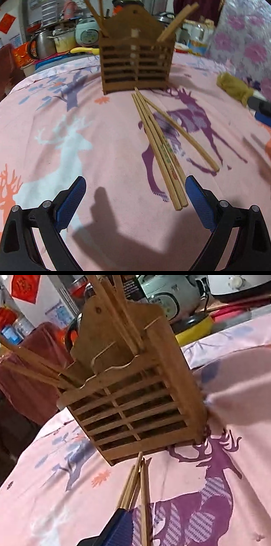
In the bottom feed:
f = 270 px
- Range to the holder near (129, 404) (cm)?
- Depth: 30.3 centimetres.
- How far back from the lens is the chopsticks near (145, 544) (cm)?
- It's about 21.2 centimetres away.
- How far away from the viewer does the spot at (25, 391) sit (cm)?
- It's 183.0 centimetres away.
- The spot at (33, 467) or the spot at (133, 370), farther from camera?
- The spot at (33, 467) is further away.
